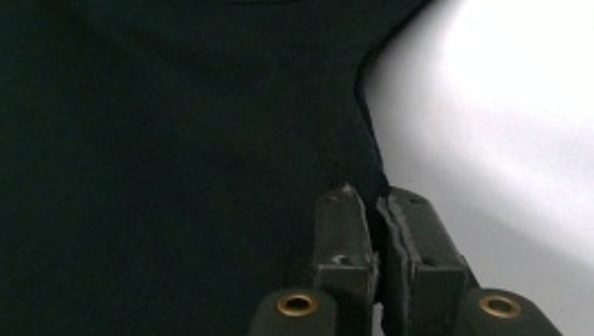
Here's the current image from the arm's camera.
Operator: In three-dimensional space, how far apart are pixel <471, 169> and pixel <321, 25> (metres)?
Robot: ~0.10 metres
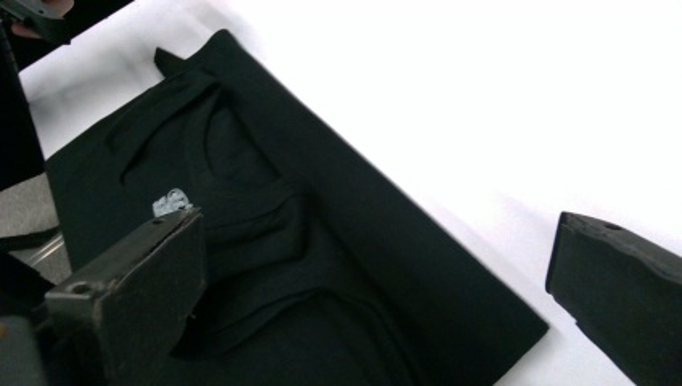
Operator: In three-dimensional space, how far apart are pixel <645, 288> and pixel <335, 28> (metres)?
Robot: ~0.31 metres
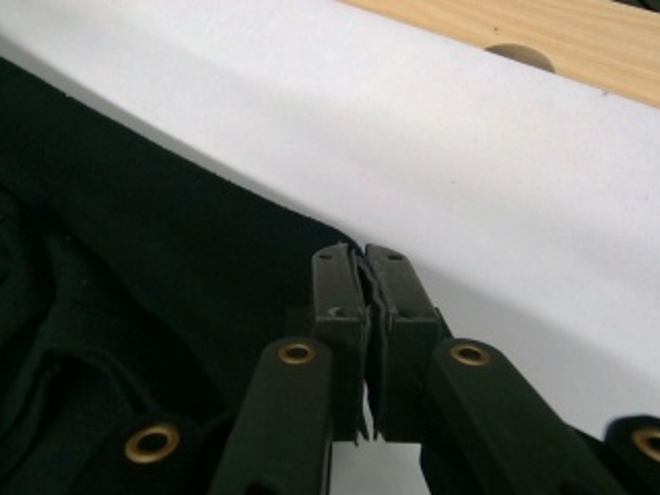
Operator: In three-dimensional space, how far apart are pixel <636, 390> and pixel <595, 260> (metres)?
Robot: ~0.05 metres
